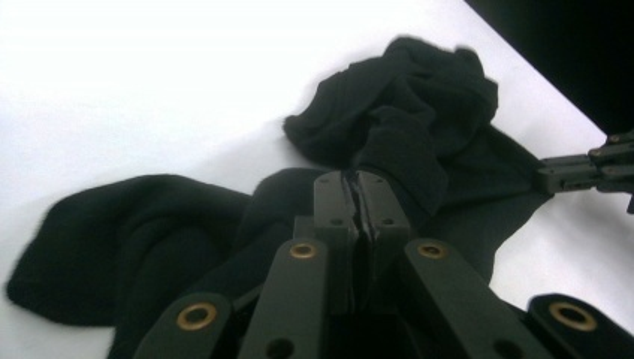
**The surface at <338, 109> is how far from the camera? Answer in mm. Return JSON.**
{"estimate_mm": 215}

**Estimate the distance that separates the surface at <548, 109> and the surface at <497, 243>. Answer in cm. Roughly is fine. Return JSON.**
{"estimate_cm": 25}

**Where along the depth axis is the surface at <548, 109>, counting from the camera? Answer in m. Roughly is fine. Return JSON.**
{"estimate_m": 0.40}

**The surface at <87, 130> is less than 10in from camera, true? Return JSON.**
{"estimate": true}

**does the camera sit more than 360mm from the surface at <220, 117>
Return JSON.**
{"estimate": false}

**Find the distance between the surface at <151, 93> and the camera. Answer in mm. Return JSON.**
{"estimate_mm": 194}

